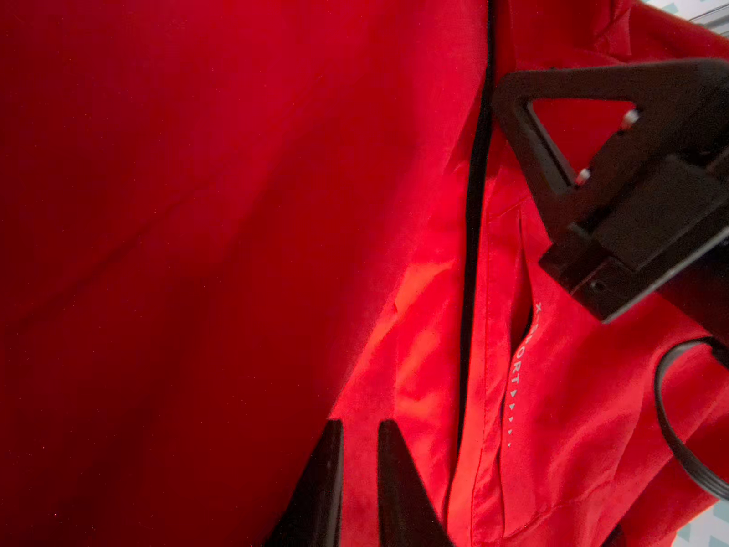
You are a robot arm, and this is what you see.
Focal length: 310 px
[INFO] shallower of the point at (44, 236) and the point at (590, 417): the point at (44, 236)
[INFO] the point at (488, 45) minus the point at (16, 156) depth: 6.7 cm
[INFO] dist the point at (488, 45) to the point at (645, 148): 8.6 cm
[INFO] distance camera to the point at (284, 18): 10.2 cm
